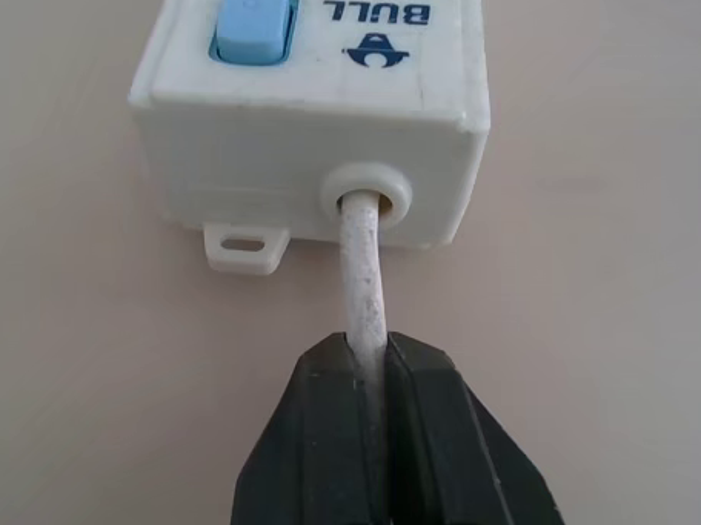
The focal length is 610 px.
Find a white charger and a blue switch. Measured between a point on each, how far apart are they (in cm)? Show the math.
White charger: pixel (312, 69), depth ≈ 10.3 cm
Blue switch: pixel (254, 22), depth ≈ 10.4 cm
Difference in the image plane ≈ 1.3 cm
Depth difference = 10.4 − 10.3 = 0.1 cm
Distance = √(difference in the image plane² + depth difference²) = √(1.3² + 0.1²) = 1.3 cm
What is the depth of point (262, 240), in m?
0.122
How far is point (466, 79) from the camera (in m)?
0.102
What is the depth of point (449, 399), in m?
0.072
